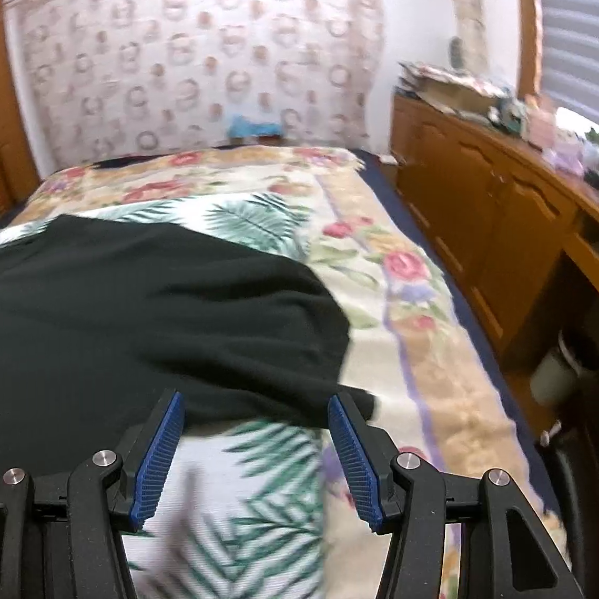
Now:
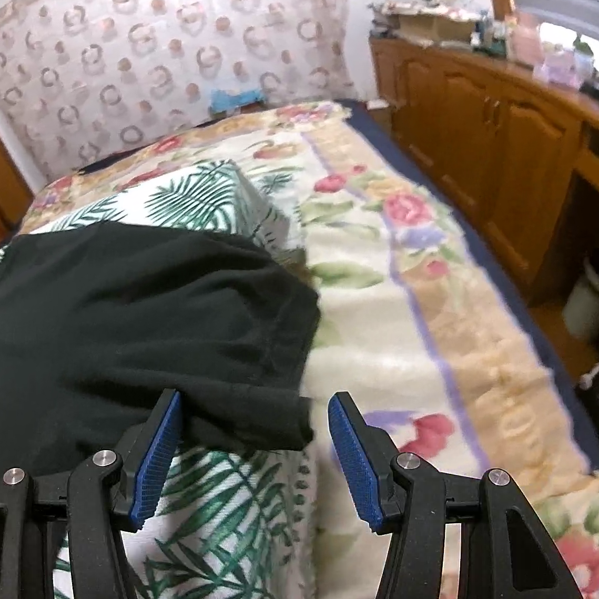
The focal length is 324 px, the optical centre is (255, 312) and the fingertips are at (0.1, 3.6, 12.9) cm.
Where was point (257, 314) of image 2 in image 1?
[316, 332]
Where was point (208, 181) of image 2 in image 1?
[264, 211]
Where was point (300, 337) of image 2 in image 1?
[341, 353]
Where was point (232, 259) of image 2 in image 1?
[299, 283]
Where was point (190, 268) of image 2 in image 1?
[263, 283]
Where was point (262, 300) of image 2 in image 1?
[317, 321]
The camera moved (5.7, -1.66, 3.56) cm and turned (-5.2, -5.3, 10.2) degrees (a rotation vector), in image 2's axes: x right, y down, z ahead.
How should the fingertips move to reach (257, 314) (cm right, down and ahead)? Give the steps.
Same point in image 1: (316, 332)
Lens distortion: small
Without the rotation = (316, 332) rotated by (5.2, 5.3, -10.2) degrees = (348, 289)
Disparity in x = 348 − 257 = 91 px
Pixels from centre = 348 − 255 = 93 px
Depth = (focal length × move right − pixels from centre × move ahead) ÷ disparity = (324 × 5.7 − 93 × 3.56) ÷ 91 = (1846.8 − 331.08) ÷ 91 = 1515.72 ÷ 91 = 16.7 cm
Right of the camera = (x − centre x) × depth ÷ focal length = (257 − 255) × 16.7 ÷ 324 = 0.1 cm
Down from the camera = (y − centre y) × depth ÷ focal length = (314 − 312) × 16.7 ÷ 324 = 0.1 cm
Offset = (right, down, depth) − fingertips = (0.1, 0.1, 16.7) − (0.1, 3.6, 12.9) = (0.0, -3.5, 3.8) cm
Between the fingers? no
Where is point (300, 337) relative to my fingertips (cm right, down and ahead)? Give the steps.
Same point in image 1: (341, 353)
Lens distortion: small
Without the rotation = (341, 353) rotated by (5.2, 5.3, -10.2) degrees = (377, 305)
Disparity in x = 377 − 300 = 77 px
Pixels from centre = 377 − 255 = 122 px
Depth = (focal length × move right − pixels from centre × move ahead) ÷ disparity = (324 × 5.7 − 122 × 3.56) ÷ 77 = (1846.8 − 434.32) ÷ 77 = 1412.48 ÷ 77 = 18.3 cm
Right of the camera = (x − centre x) × depth ÷ focal length = (300 − 255) × 18.3 ÷ 324 = 2.5 cm
Down from the camera = (y − centre y) × depth ÷ focal length = (337 − 312) × 18.3 ÷ 324 = 1.4 cm
Offset = (right, down, depth) − fingertips = (2.5, 1.4, 18.3) − (0.1, 3.6, 12.9) = (2.4, -2.2, 5.4) cm
Between the fingers? no
